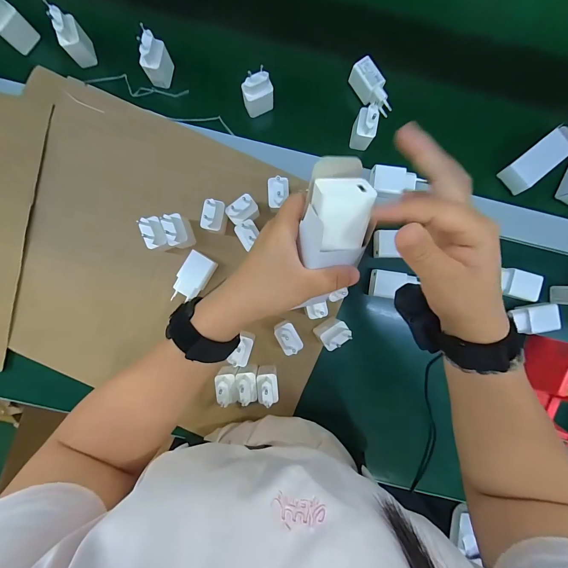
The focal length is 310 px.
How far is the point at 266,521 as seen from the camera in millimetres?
184

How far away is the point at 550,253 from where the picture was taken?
0.479 m

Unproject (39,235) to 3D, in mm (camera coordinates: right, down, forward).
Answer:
(-365, -72, 456)

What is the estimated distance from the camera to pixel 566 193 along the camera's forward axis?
45.2cm

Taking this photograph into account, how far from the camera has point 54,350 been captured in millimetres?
508

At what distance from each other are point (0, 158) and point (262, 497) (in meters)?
0.621

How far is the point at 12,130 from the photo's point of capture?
1.577ft

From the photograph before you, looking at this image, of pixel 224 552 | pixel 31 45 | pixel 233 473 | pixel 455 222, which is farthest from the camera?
pixel 31 45

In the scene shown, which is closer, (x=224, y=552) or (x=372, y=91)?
(x=224, y=552)

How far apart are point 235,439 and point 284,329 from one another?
0.141 metres

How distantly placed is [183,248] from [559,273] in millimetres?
570

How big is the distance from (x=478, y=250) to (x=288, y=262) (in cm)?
12.5

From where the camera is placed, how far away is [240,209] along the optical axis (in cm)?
38.4

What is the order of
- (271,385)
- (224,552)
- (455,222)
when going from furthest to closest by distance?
(271,385)
(455,222)
(224,552)

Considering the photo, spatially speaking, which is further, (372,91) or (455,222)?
(372,91)

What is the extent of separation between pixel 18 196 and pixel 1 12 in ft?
0.815

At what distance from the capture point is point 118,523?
0.549 ft

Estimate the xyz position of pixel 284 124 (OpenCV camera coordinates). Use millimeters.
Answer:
(0, -293, 561)

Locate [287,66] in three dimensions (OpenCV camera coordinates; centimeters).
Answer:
(0.6, -38.6, 54.2)

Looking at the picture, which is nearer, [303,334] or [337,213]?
[337,213]

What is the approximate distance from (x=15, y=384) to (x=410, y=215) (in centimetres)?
58.1

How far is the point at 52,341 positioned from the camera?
50.3 cm

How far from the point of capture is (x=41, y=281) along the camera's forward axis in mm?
471
